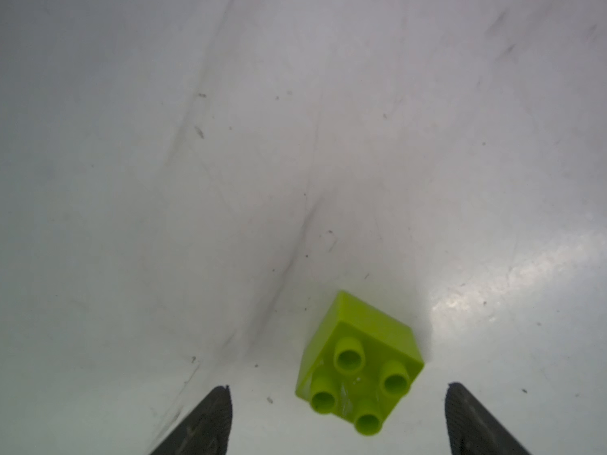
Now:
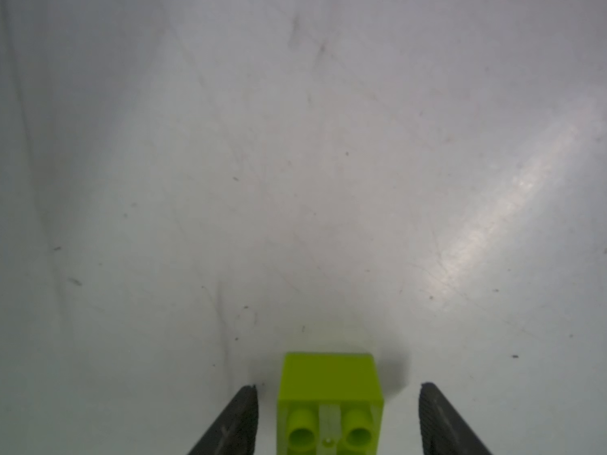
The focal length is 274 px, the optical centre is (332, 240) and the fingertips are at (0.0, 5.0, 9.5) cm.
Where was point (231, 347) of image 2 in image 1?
[297, 261]
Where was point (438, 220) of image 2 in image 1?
[524, 238]
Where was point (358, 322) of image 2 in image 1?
[415, 294]
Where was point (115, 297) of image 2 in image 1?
[225, 164]
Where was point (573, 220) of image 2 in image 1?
out of view
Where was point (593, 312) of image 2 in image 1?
[604, 383]
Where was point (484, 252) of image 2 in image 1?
[546, 285]
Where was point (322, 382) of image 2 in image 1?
[374, 325]
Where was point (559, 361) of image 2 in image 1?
[557, 414]
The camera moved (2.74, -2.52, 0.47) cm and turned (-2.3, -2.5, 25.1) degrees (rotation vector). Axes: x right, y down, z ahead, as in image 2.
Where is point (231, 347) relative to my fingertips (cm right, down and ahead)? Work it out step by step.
Match in image 1: (297, 261)
Lens distortion: small
With the camera's turn undone = (297, 261) rotated by (2.3, 2.5, -25.1) degrees = (319, 260)
Disparity in x = 319 - 231 = 88 px
Pixels from centre = 319 - 332 = -13 px
Depth = (focal length · move right - pixels from centre · move ahead) / disparity = (274 · 2.74 - (-13) · 0.47) / 88 = (750.76 - (-6.11)) / 88 = 756.87 / 88 = 8.6 cm
Right of the camera ≈ -3.2 cm
Down from the camera ≈ 3.2 cm
From the fingertips = (right, down, depth) - fingertips = (-3.2, 3.2, 8.6) - (0.0, 5.0, 9.5) = (-3.2, -1.8, -0.9) cm
Would the fingertips close on that exact spot? no
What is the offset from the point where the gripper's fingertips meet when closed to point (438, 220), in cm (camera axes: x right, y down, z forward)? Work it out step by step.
Match in image 1: (524, 238)
Lens distortion: small
With the camera's turn undone = (524, 238) rotated by (2.3, 2.5, -25.1) degrees = (521, 140)
Disparity in x = 521 - 438 = 83 px
Pixels from centre = 521 - 332 = 189 px
Depth = (focal length · move right - pixels from centre · move ahead) / disparity = (274 · 2.74 - 189 · 0.47) / 83 = (750.76 - 88.83) / 83 = 661.93 / 83 = 8.0 cm
Right of the camera = (x - centre x) · depth / focal length = (438 - 332) · 8.0 / 274 = 3.1 cm
Down from the camera = (y - centre y) · depth / focal length = (220 - 240) · 8.0 / 274 = -0.6 cm
From the fingertips = (right, down, depth) - fingertips = (3.1, -0.6, 8.0) - (0.0, 5.0, 9.5) = (3.1, -5.6, -1.5) cm
Would the fingertips close on that exact spot? no
